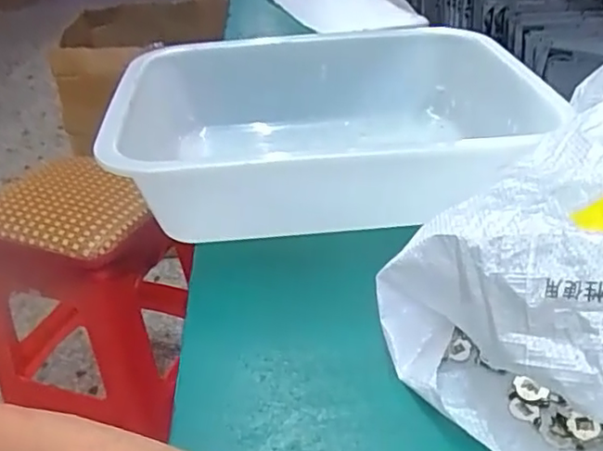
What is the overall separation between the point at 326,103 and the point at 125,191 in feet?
1.63

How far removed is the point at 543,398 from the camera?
0.34 metres

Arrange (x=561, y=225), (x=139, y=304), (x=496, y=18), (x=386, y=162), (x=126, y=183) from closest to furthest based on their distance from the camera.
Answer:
1. (x=561, y=225)
2. (x=386, y=162)
3. (x=496, y=18)
4. (x=126, y=183)
5. (x=139, y=304)

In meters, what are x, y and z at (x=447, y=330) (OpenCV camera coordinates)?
(0.094, 0.067, 0.380)

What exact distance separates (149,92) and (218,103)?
0.250ft

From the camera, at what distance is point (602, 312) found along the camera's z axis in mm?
235

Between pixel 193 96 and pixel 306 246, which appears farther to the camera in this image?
pixel 193 96

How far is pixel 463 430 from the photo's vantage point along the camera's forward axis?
323 millimetres

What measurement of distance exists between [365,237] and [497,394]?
0.19 meters

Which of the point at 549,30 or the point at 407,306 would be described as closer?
the point at 407,306

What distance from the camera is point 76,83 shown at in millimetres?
1513

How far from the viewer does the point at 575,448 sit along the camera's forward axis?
0.32 m

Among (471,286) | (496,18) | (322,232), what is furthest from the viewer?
(496,18)

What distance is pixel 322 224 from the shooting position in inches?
19.52

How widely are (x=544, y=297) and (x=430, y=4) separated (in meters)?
0.91

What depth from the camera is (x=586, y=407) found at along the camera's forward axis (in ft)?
0.77

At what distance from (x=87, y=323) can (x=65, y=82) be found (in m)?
0.60

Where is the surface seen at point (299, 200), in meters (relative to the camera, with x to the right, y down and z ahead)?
(-0.002, -0.019, 0.468)

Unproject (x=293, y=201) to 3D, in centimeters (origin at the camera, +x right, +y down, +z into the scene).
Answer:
(-0.6, -1.9, 46.8)

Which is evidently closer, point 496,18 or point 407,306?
point 407,306

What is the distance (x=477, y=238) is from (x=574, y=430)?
0.13 metres

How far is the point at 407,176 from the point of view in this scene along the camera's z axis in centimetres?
45.0

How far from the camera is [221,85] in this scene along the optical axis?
2.262 feet
